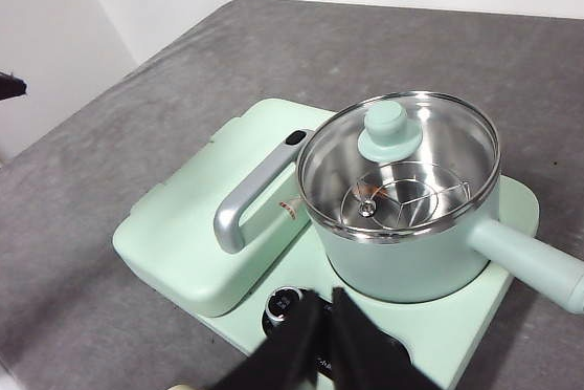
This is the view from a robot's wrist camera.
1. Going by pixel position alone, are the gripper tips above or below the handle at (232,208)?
Below.
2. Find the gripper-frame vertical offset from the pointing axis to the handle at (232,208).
8.9 cm down.
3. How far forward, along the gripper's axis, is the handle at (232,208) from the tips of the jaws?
27.1 cm.
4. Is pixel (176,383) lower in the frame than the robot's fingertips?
Yes.
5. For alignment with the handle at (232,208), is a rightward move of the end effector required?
No.
